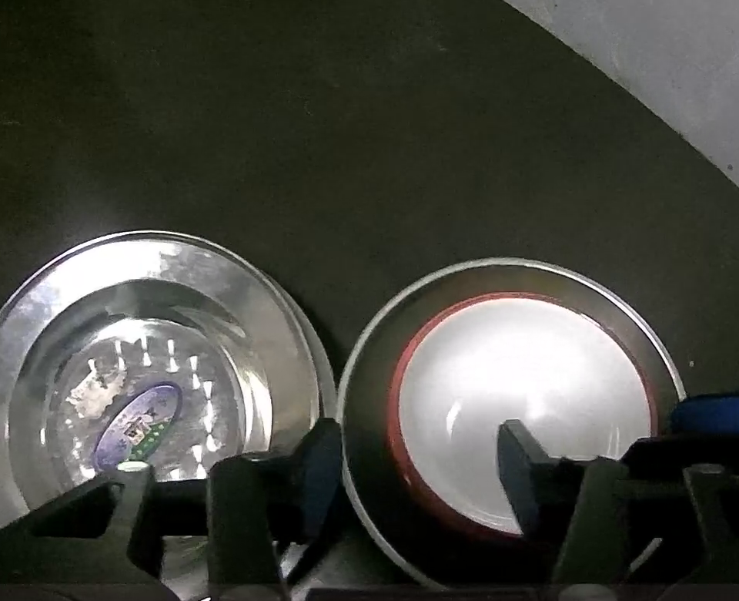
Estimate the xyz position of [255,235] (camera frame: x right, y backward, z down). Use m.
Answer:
(-0.054, -0.267, -0.030)

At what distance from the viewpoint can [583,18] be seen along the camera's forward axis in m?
0.322

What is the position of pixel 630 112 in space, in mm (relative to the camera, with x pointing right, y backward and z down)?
(158, -313, -116)

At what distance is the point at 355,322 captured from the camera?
24.6 centimetres

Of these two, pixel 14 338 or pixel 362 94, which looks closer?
pixel 14 338

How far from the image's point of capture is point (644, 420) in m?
0.169

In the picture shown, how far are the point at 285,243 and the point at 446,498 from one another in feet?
0.482

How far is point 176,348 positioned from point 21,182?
16.0 cm

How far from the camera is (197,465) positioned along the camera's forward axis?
8.20 inches

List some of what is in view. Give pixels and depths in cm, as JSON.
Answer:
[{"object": "plate", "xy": [367, 381], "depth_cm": 18.3}, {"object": "desk", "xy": [336, 111], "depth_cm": 30.5}, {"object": "bowl", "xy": [530, 404], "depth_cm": 18.4}]

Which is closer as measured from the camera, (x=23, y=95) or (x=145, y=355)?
(x=145, y=355)

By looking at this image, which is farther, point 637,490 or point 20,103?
point 20,103

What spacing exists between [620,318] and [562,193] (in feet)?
0.360

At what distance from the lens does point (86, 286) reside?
0.730 ft

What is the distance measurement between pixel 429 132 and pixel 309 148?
65 millimetres

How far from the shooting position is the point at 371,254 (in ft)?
0.859

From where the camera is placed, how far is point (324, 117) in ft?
0.992

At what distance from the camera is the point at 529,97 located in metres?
0.315
